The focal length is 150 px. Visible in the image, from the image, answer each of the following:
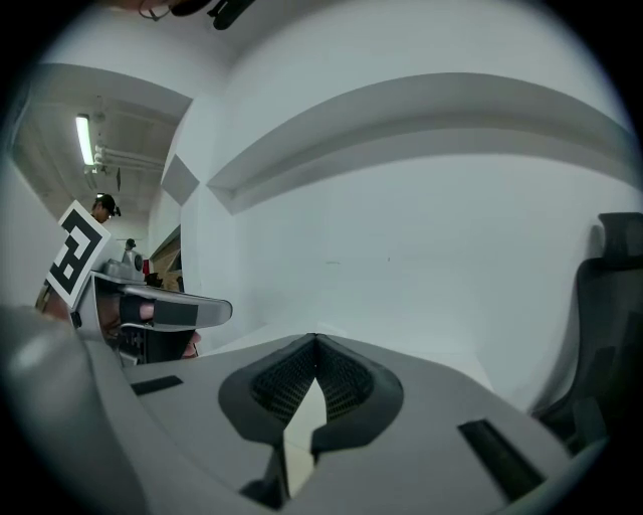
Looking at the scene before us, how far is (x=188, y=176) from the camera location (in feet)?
1.90

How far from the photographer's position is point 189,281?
2.298ft

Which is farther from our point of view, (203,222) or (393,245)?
(203,222)

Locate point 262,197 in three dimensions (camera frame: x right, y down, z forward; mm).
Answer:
(-263, -273, 631)

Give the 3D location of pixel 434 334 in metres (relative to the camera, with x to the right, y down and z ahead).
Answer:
(0.316, 0.213, 0.339)

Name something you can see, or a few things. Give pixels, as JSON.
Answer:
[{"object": "chair", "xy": [603, 333]}]

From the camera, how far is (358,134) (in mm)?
419

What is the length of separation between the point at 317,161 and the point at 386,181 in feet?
0.85

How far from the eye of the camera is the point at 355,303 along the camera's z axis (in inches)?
17.65

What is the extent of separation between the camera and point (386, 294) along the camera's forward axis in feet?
1.32

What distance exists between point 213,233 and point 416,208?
868 mm

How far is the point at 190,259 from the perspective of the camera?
66.9 centimetres

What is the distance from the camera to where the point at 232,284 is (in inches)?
29.62

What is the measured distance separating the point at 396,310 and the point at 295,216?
0.46 meters

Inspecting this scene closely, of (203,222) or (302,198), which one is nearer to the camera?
(302,198)

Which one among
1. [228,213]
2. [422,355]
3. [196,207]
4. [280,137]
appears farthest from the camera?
[228,213]

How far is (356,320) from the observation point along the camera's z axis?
0.45 metres

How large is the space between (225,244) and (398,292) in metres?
0.82
